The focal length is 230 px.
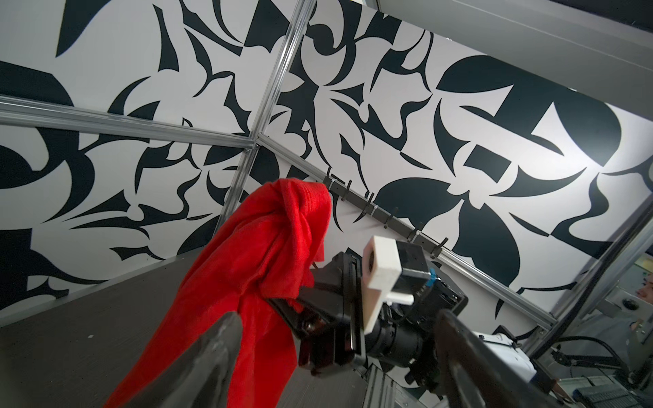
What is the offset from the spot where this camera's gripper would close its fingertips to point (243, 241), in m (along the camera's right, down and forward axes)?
(-0.074, -0.016, 0.092)

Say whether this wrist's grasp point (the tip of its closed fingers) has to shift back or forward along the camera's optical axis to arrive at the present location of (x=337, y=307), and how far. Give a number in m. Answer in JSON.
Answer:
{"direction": "forward", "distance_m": 0.110}

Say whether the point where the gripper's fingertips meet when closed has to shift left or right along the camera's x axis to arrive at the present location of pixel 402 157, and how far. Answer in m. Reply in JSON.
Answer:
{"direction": "right", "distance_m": 0.203}

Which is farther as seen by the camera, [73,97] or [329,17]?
[329,17]

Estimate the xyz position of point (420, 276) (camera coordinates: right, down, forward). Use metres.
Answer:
(0.064, 0.057, 0.170)

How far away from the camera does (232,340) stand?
0.088 metres

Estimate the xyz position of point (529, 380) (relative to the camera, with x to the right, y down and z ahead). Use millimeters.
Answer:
(290, 260, 341)

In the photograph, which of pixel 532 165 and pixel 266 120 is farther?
pixel 266 120

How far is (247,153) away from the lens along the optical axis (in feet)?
2.759

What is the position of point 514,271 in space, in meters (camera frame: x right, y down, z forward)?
(0.486, 0.193, 0.616)

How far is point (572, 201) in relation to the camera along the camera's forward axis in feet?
1.842

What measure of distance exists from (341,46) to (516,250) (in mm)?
750

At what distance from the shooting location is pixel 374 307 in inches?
7.68

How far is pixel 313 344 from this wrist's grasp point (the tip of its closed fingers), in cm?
14.8

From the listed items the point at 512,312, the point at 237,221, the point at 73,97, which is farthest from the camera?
the point at 512,312

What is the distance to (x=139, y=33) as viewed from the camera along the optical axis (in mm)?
434

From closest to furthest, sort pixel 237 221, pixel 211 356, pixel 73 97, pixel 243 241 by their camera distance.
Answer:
pixel 211 356 → pixel 243 241 → pixel 237 221 → pixel 73 97

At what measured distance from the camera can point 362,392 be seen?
0.670 meters

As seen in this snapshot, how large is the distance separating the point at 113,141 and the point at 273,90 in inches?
18.16

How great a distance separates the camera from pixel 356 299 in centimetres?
22.3

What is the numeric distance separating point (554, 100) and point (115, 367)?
112.8 cm

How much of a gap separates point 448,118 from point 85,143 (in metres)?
0.837

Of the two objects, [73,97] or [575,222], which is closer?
[73,97]

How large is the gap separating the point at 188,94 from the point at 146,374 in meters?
0.581

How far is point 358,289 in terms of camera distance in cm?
23.1

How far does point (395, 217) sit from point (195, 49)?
0.660 meters

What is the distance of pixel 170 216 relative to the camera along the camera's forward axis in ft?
2.298
